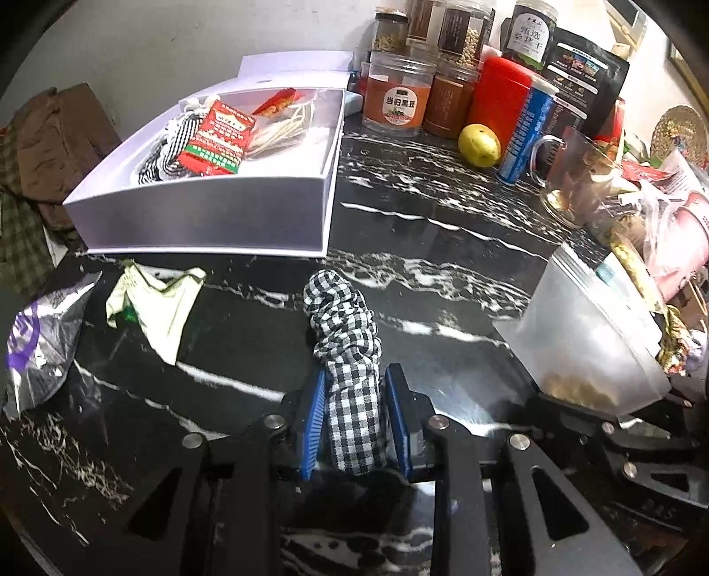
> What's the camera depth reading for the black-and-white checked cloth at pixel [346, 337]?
Approx. 11.1 cm.
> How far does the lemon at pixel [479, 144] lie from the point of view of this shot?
Approx. 24.9 cm.
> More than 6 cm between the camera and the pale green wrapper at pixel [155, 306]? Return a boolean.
True
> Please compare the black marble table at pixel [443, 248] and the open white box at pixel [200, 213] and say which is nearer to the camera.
The open white box.
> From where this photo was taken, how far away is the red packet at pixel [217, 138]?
Approx. 19.6 cm.
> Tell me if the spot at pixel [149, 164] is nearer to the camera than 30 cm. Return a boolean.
True
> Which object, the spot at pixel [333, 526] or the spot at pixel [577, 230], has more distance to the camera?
The spot at pixel [577, 230].
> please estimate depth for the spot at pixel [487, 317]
Approx. 15.9 cm.
